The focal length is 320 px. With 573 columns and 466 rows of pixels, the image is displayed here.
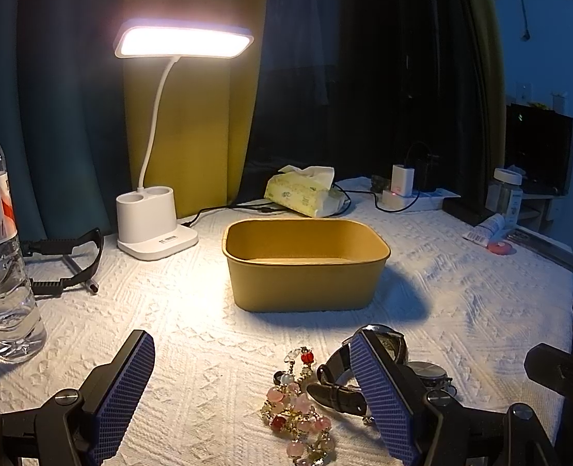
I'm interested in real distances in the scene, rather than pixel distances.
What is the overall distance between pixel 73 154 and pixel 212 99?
0.234 meters

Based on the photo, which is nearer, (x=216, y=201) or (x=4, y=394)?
(x=4, y=394)

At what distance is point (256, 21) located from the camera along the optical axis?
0.446m

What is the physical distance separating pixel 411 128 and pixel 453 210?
605 mm

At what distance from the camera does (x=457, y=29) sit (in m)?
0.870

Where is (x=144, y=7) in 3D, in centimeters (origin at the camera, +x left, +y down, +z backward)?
(19.9, -34.2, -35.2)

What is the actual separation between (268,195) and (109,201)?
281mm

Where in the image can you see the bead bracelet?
[298,416]

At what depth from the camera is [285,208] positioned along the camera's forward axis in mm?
589

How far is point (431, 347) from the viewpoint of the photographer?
25.1 centimetres

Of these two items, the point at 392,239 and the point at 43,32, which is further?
the point at 392,239

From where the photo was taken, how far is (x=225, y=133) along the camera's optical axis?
51.9cm

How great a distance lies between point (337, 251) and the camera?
0.393m

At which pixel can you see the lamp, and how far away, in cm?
[158, 230], 42.7 cm

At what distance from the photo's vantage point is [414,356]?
242 millimetres

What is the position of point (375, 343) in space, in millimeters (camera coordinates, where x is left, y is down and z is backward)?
(-32, 38, -104)

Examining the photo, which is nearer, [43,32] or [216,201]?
[43,32]

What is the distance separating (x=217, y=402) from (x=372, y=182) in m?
0.641

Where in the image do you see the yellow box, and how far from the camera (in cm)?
(308, 282), 28.2 cm

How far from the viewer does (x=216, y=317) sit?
0.284 m
